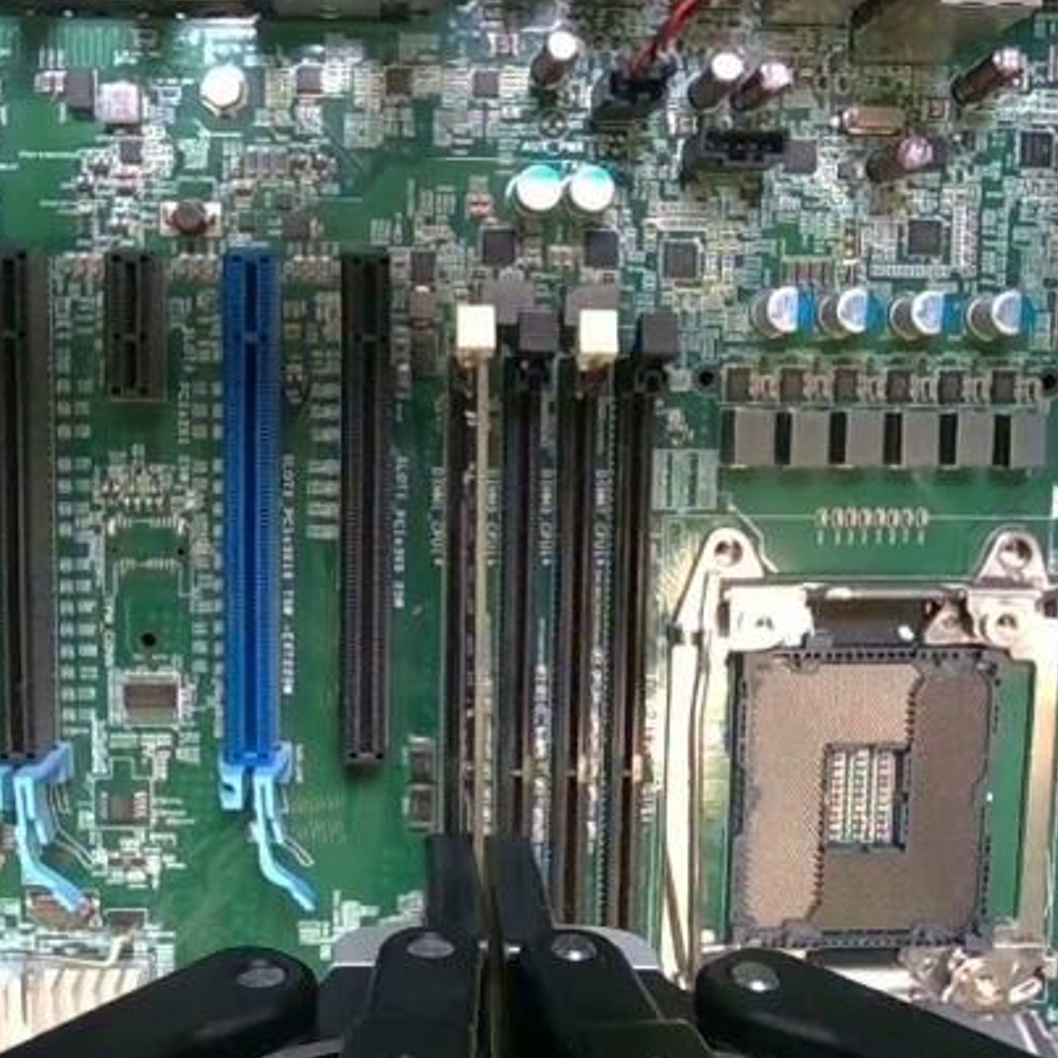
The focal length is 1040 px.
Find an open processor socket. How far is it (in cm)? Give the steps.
Position in the image: (870, 794)
Opposite edges: (662, 759), (1056, 772)
Apparent span = √((1056 - 662)² + (772 - 759)²) = 394 px
True span ≈ 8.0 cm
Depth = focal length × true span / apparent span = 1040 × 8.0 / 394 = 21.1 cm
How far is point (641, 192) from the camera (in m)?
0.191
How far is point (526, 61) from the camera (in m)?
0.189
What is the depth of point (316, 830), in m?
0.197
